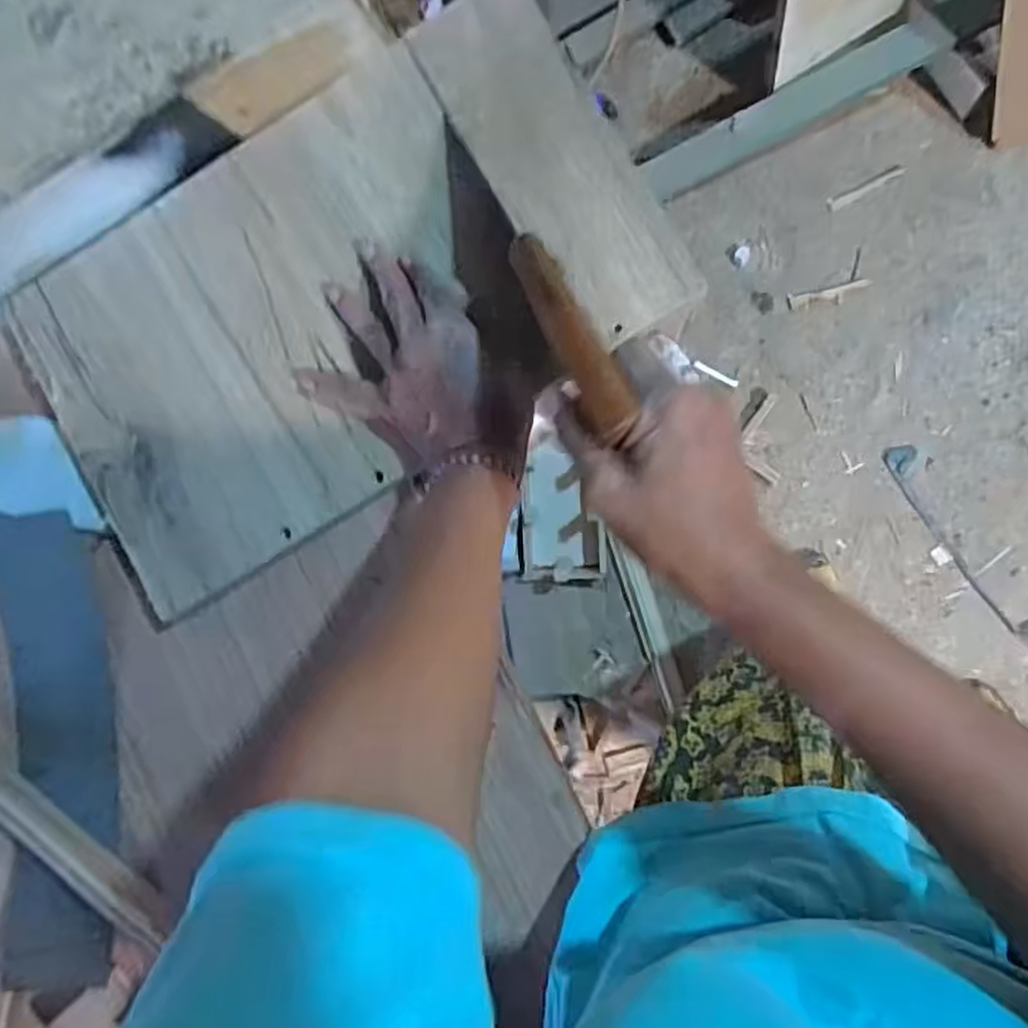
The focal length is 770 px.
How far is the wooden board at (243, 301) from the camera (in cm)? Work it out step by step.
Edge pixels: (31, 373), (444, 118)
Physical span ~ 28.6 cm
Span in the image = sqrt((444 - 31)**2 + (373 - 118)**2) = 485 px
Depth = focal length * physical span / span in the image = 770 * 28.6 / 485 = 45.4 cm
